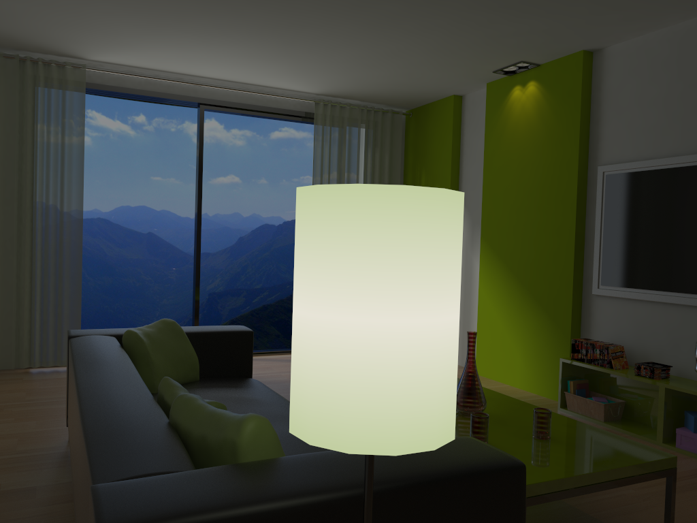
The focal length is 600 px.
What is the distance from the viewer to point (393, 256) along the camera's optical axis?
876 millimetres

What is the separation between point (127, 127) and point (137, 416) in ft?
34.5

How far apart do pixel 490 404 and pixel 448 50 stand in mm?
2730

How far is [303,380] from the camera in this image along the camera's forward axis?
94 centimetres

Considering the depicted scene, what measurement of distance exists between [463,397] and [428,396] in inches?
81.7

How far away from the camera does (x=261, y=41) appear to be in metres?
4.50

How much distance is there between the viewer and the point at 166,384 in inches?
82.2

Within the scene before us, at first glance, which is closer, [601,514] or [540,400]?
[601,514]

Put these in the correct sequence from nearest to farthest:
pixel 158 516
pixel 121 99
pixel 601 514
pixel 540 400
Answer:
1. pixel 158 516
2. pixel 601 514
3. pixel 540 400
4. pixel 121 99

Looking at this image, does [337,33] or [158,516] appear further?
[337,33]

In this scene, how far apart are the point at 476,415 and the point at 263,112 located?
4296mm

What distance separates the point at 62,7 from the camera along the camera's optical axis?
395 cm

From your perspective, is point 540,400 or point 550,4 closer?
point 550,4

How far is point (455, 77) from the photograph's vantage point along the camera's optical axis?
5.28m

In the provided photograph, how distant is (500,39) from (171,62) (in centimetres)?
271

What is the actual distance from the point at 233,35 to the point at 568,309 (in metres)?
3.19

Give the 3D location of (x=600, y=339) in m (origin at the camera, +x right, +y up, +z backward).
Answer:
(1.83, -0.57, -4.38)

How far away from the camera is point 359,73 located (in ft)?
17.2

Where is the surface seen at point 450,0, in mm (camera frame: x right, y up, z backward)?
(612, 1571, -3632)

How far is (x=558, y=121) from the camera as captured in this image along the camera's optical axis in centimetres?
465

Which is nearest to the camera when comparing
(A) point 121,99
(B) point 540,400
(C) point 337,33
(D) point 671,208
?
(D) point 671,208

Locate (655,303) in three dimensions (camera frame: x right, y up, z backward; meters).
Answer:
(2.03, -0.28, -3.99)

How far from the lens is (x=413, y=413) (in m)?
0.90
